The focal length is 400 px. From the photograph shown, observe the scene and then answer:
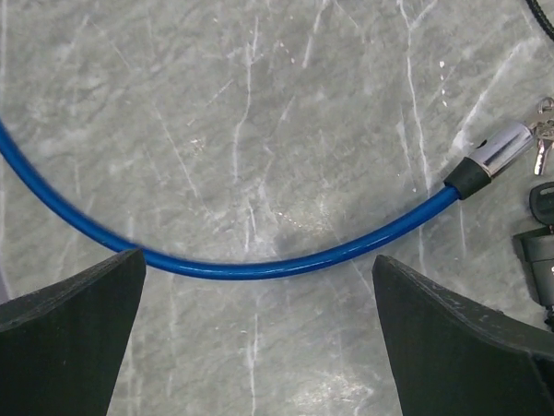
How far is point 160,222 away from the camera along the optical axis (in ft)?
1.068

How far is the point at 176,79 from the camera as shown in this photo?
1.079 ft

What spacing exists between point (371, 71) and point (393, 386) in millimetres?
236

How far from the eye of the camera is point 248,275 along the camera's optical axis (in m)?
0.304

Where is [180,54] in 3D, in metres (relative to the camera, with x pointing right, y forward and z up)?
(-0.080, 0.329, 0.126)

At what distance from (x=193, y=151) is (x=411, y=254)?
0.188m

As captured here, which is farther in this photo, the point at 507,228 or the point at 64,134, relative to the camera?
the point at 64,134

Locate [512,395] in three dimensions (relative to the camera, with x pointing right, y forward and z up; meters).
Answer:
(0.038, 0.062, -0.030)

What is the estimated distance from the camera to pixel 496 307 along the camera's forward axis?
28.2 cm

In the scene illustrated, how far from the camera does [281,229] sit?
0.309 meters

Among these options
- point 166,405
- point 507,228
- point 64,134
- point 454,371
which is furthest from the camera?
point 64,134

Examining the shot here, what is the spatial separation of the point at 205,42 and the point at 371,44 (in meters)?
0.133

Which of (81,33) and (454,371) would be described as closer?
(454,371)

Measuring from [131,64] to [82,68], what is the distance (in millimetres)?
46

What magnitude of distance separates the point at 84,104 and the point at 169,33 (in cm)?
9.5

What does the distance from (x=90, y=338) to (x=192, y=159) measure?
0.231 metres

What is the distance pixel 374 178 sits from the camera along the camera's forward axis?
0.300 meters

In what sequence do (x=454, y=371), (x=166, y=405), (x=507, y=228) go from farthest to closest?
(x=166, y=405) > (x=507, y=228) > (x=454, y=371)

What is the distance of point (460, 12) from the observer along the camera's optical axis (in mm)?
295

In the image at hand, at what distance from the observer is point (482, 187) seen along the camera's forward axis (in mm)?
271

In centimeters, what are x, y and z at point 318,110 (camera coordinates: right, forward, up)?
(3.2, 30.9, 7.5)

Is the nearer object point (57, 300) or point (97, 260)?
point (57, 300)

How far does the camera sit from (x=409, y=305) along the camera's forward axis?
0.110 m
